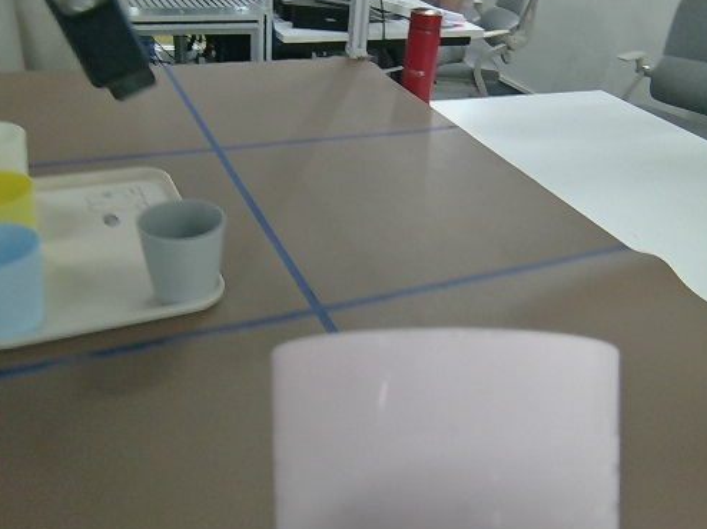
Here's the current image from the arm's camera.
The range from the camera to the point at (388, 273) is seventy centimetres.
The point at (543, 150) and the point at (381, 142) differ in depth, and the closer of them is the point at (381, 142).
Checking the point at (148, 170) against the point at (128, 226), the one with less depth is the point at (128, 226).
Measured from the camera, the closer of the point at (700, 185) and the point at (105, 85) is the point at (105, 85).
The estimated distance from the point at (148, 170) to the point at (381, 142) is thirty-five centimetres.
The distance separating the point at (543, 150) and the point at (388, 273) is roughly seventy-three centimetres.
